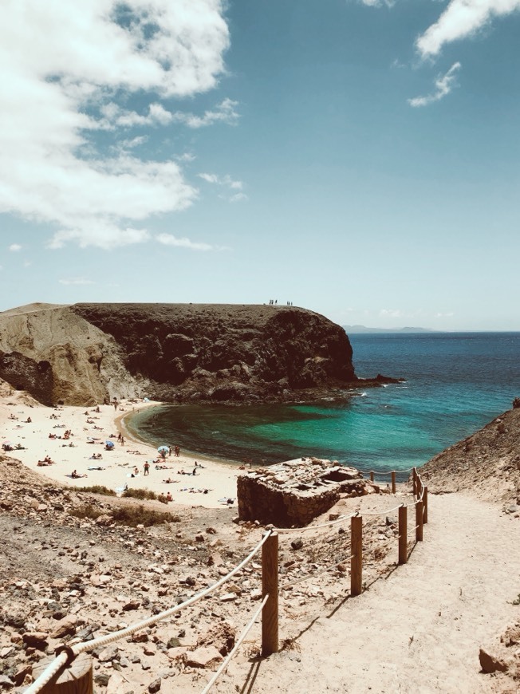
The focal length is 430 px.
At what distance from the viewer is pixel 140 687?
4.45 m

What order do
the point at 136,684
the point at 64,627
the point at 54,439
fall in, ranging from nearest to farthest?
1. the point at 136,684
2. the point at 64,627
3. the point at 54,439

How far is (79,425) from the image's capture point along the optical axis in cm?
4519

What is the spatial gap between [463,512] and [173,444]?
31.2 m

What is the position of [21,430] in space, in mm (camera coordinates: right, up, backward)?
(-22371, -7805, -40094)

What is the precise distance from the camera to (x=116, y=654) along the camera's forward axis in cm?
498

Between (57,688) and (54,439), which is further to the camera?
(54,439)

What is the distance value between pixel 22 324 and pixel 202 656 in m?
68.7

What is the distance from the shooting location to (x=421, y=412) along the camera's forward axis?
5281 cm

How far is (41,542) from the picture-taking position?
9516mm

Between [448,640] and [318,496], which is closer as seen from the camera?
[448,640]

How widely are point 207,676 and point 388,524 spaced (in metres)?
7.44

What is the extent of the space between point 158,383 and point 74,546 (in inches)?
2367

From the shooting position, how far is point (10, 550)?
8.71 metres

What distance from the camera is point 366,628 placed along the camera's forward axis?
6.00 meters

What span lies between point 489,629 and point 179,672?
4.31m

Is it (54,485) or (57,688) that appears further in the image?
(54,485)

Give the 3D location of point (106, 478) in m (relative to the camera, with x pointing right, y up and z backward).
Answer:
(-10.48, -8.95, -29.22)

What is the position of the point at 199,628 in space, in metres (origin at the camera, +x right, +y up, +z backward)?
(-0.83, -3.88, -5.90)

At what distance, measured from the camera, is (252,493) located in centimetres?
1568

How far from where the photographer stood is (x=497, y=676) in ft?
15.0

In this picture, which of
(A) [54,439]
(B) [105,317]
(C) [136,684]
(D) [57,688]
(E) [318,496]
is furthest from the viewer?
(B) [105,317]

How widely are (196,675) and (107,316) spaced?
245ft
